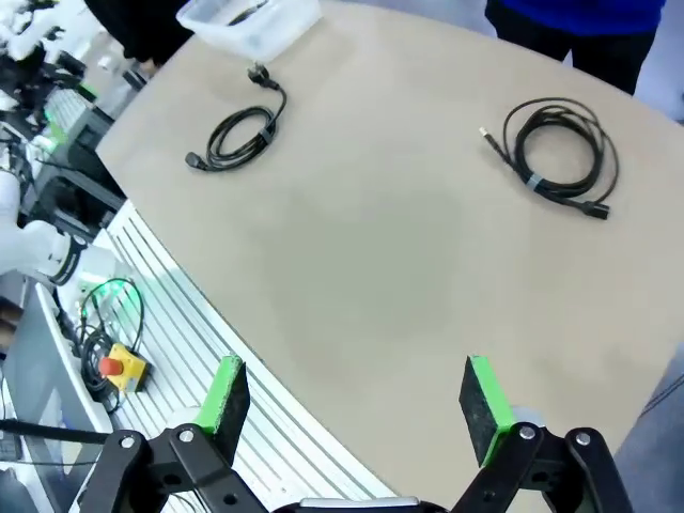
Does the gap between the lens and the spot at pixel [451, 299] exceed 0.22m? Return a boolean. True
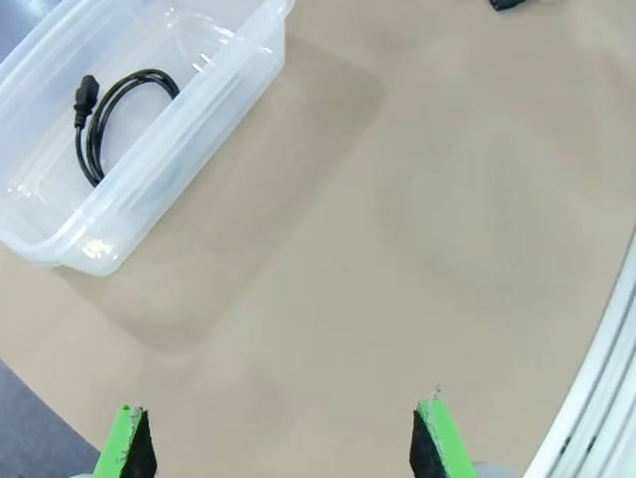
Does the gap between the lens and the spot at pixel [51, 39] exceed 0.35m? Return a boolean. True
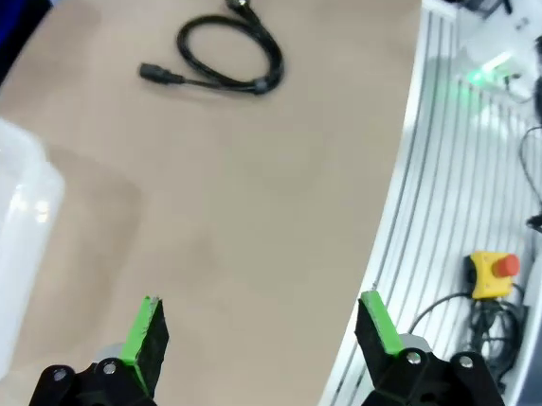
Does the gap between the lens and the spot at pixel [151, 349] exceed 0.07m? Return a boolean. True
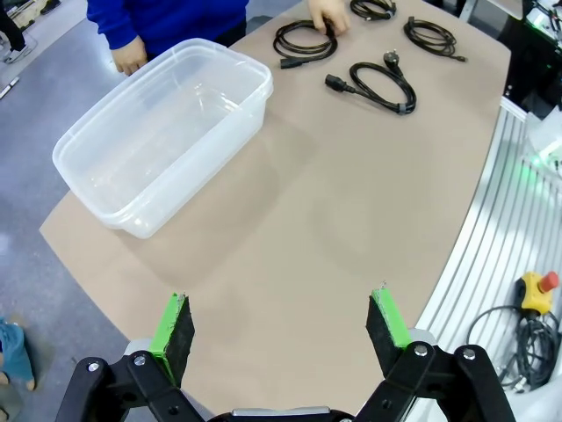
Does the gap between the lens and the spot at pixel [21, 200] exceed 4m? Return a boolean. False
